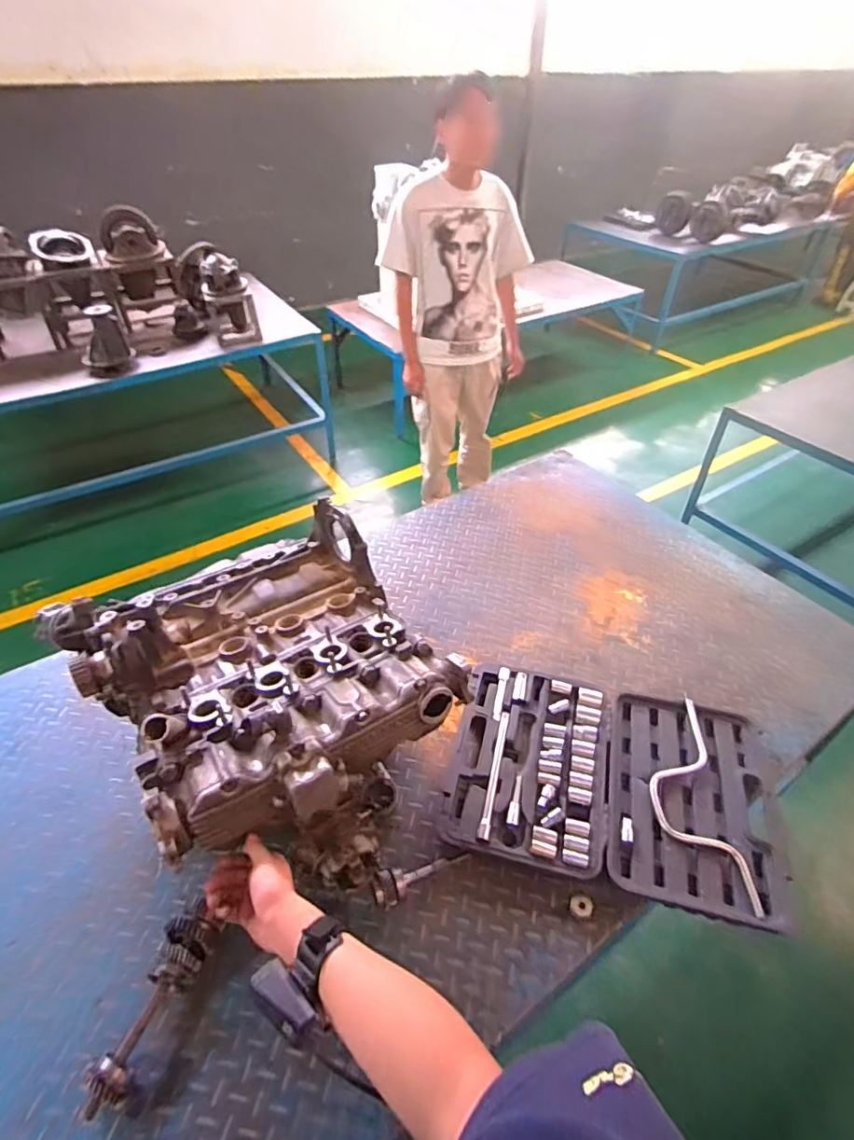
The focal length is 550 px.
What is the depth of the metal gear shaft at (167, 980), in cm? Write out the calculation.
Edge pixels: (205, 899), (84, 1120)
True size ~ 34.4 cm
Size in pixels = sqrt((205 - 84)**2 + (1120 - 899)**2) = 252 px
Distance from the camera = focal length * true size / size in pixels = 550 * 34.4 / 252 = 75.1 cm
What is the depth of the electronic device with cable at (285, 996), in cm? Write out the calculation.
Edge pixels: (258, 968), (307, 1035)
True size ~ 7.9 cm
Size in pixels = sqrt((307 - 258)**2 + (1035 - 968)**2) = 83 px
Distance from the camera = focal length * true size / size in pixels = 550 * 7.9 / 83 = 52.3 cm
